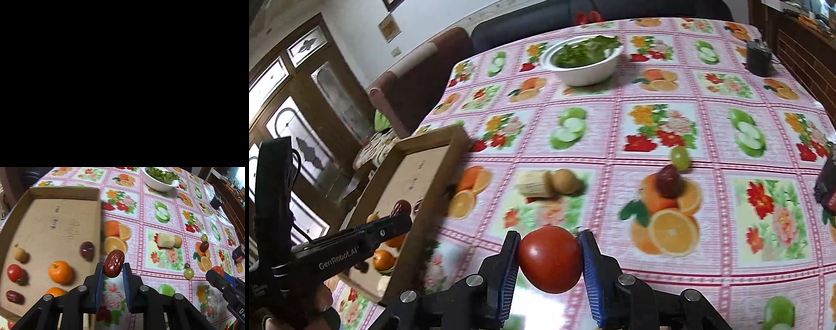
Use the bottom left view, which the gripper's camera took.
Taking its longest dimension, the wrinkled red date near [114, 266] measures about 3.2 centimeters.
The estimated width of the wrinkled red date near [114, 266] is 1.9 centimeters.
